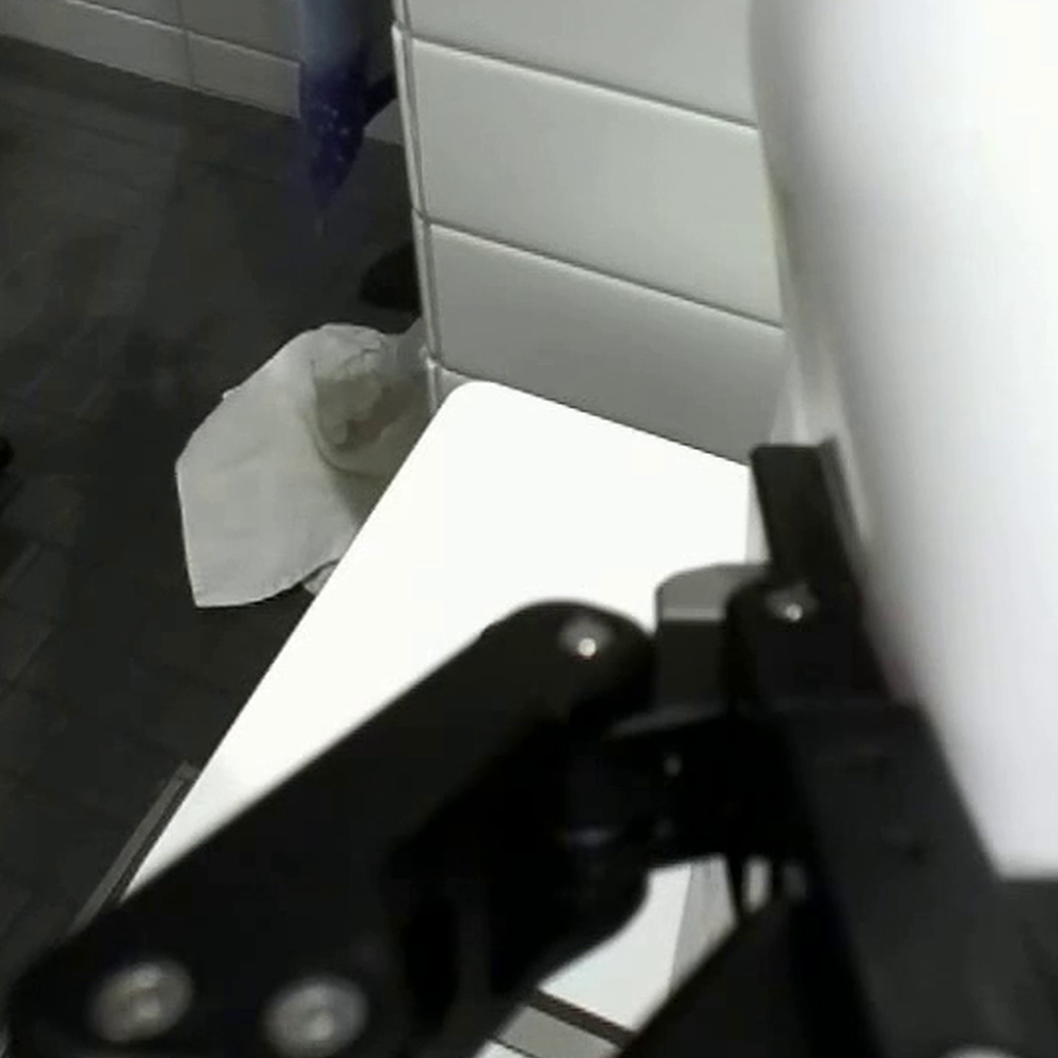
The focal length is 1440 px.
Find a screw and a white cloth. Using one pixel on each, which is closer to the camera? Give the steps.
Screw: pixel (138, 1002), depth ~ 8.1 cm
White cloth: pixel (305, 438), depth ~ 106.0 cm
Comparison: 8.1 < 106.0
Closer to the camera: screw
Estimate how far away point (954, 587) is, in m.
0.114
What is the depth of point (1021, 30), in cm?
10.2
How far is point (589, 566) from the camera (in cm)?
42.7
